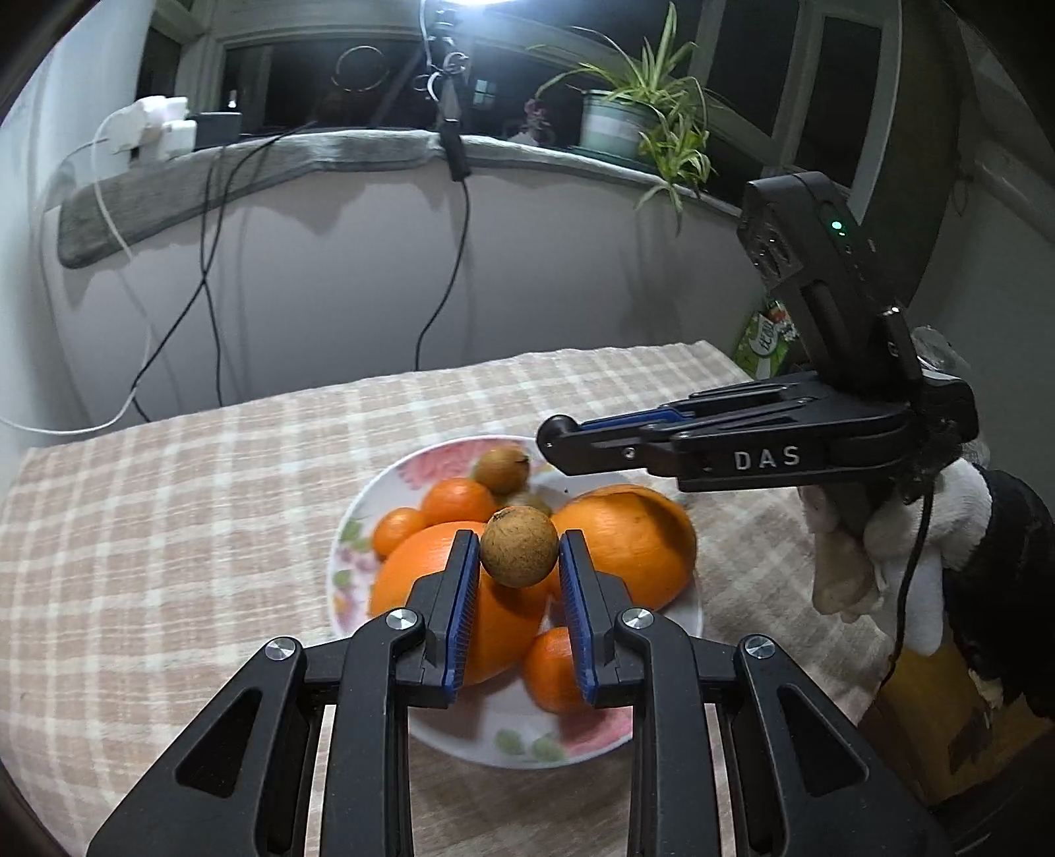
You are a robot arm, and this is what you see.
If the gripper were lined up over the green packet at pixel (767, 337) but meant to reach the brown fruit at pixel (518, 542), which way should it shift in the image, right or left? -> Left.
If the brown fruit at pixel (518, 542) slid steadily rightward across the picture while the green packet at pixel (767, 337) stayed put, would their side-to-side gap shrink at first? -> Yes.
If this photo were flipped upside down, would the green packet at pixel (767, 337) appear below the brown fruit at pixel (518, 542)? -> Yes.
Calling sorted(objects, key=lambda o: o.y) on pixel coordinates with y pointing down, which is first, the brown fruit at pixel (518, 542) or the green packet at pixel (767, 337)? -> The green packet.
